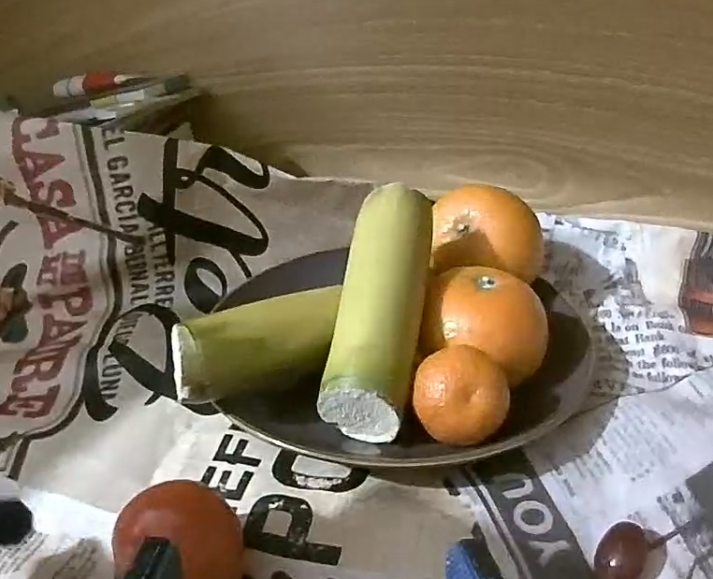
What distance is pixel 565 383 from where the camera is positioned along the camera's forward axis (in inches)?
9.62

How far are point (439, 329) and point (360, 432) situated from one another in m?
0.05

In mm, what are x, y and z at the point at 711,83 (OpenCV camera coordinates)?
(213, -136, 288)

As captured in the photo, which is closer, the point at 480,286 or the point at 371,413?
the point at 371,413

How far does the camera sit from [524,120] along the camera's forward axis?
34.8cm

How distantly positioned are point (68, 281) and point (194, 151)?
0.391 ft

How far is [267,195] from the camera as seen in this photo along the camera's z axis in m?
0.36

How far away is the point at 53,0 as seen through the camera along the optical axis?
0.39 metres

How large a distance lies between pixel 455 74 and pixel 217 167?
0.16m

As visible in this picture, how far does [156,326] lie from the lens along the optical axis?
0.33 m

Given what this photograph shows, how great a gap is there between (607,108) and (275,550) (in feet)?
1.02

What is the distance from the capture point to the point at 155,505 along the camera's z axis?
0.17m

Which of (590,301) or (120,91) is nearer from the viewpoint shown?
(590,301)

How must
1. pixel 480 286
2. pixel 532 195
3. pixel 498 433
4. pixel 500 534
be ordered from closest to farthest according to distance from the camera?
pixel 500 534, pixel 498 433, pixel 480 286, pixel 532 195

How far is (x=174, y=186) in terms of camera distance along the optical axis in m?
0.34

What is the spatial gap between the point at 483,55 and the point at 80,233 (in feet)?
0.90

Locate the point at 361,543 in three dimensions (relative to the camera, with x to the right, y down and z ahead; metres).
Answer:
(0.003, 0.093, 0.198)

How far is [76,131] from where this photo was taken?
12.01 inches

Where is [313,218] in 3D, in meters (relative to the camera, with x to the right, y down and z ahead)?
(-0.027, -0.046, 0.372)

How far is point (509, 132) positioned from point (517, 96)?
25 mm

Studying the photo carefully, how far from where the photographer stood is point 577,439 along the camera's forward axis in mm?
233

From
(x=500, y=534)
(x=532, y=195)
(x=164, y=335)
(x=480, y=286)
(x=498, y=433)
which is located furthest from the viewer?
(x=532, y=195)
